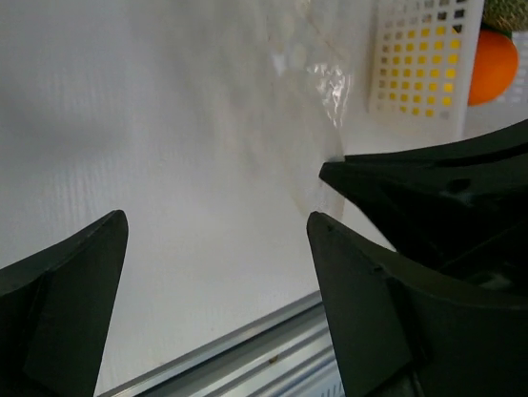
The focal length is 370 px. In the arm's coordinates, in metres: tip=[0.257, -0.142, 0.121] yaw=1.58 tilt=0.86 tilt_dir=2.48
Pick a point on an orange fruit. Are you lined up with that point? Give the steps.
Orange fruit: pixel (497, 58)
Spot straight below the gripper: (118, 167)
Offset right in the image ≈ 0.347 m
Offset up in the image ≈ 0.082 m
Image right, in the arm's axes = (cos(yaw), sin(yaw)) = (cos(1.58), sin(1.58)) = (-0.009, 1.000)
Image up, in the arm's axes = (-sin(yaw), cos(yaw)) = (-1.000, -0.009)
Move = offset right × image right + offset up × image up = 0.347 × (-0.009, 1.000) + 0.082 × (-1.000, -0.009) = (-0.085, 0.346) m
New position = tip + move = (0.257, -0.142) + (-0.085, 0.346) = (0.172, 0.204) m
Distance to move = √((-0.085)² + 0.346²) = 0.356 m
Lined up (within 0.02 m)? 0.356 ≥ 0.02, so no
